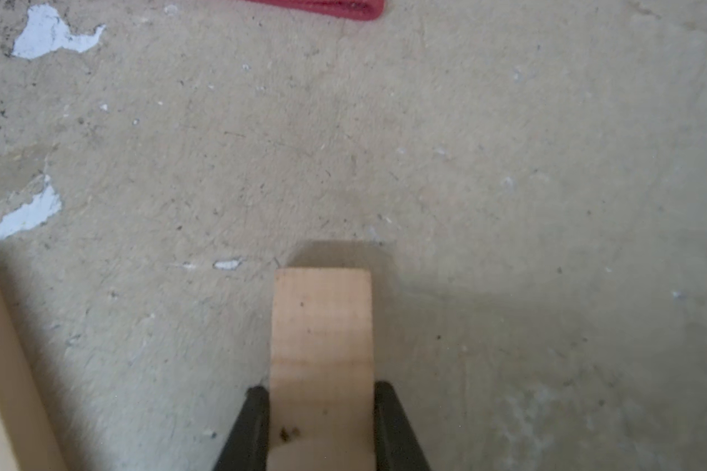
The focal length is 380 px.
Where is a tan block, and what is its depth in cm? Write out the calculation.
Position in the image: (322, 320)
Endpoints: (268, 399), (374, 399)
Apparent size = 374 − 268 = 106 px
True size ≈ 2.5 cm
Depth = focal length × true size ÷ apparent size = 380 × 2.5 ÷ 106 = 9.0 cm
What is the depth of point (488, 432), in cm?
9.8
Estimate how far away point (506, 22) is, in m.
0.128
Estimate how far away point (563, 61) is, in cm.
12.4
